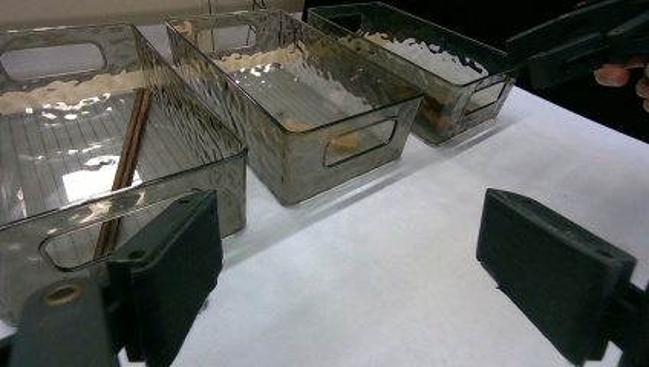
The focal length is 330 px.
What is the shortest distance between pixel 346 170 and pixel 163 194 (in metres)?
0.160

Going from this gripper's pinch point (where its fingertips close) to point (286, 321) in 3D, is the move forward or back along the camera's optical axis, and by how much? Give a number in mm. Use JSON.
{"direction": "forward", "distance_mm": 97}

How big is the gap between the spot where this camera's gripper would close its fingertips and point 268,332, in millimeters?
131

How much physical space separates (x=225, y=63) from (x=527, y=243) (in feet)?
1.463

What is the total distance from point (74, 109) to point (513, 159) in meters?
0.486

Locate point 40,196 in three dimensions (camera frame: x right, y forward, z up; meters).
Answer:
(-0.222, 0.258, -0.010)

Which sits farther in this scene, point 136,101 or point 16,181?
point 136,101

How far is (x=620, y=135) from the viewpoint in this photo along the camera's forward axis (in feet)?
1.532

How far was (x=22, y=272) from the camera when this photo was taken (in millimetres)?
166

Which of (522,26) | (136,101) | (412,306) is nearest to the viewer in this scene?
(412,306)

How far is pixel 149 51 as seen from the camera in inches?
12.75

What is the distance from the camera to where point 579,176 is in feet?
1.226

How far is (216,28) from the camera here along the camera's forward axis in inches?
16.19

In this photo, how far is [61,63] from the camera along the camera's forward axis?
341mm

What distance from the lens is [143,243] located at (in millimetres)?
67

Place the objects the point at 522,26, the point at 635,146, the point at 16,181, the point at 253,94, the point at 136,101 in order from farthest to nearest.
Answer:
the point at 522,26, the point at 635,146, the point at 253,94, the point at 136,101, the point at 16,181

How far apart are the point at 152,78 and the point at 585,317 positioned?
394 mm

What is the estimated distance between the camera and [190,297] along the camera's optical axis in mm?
77

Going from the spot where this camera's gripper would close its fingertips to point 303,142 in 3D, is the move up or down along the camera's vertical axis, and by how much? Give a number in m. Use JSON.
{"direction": "up", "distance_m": 0.037}

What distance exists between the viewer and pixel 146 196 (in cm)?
18.2

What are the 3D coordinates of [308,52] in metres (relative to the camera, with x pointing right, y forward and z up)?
(-0.021, 0.429, 0.170)

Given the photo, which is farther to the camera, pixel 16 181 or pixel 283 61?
pixel 283 61

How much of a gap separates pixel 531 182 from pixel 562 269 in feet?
1.094

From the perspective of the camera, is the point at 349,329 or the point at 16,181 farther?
the point at 16,181

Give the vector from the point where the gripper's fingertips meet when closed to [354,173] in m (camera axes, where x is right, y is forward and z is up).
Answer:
(0.019, 0.201, 0.017)

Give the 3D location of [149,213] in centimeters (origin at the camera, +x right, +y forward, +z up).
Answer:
(-13.5, 25.5, -2.3)

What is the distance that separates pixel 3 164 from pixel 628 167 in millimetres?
653
